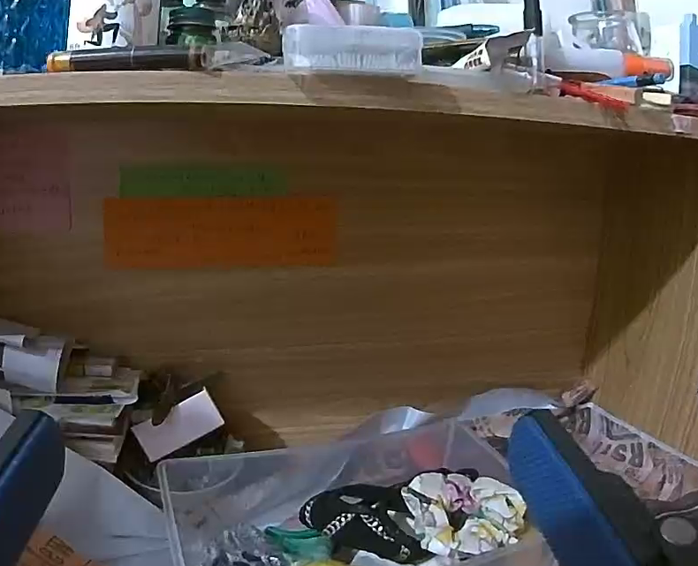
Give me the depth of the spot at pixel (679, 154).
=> The camera is 0.450m from the spot at pixel (679, 154).
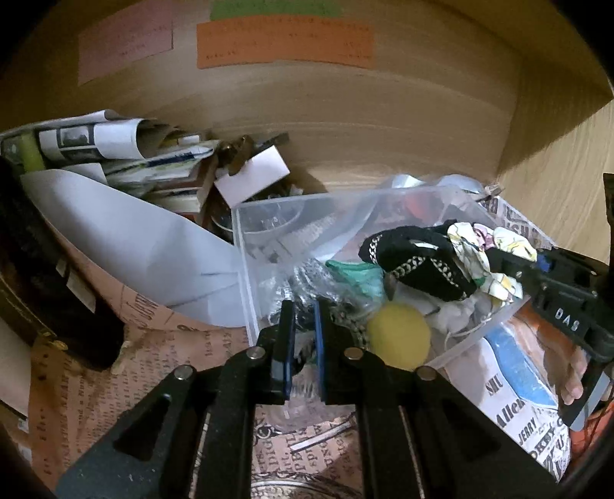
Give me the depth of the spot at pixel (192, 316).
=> The camera is 0.178m from the spot at pixel (192, 316).
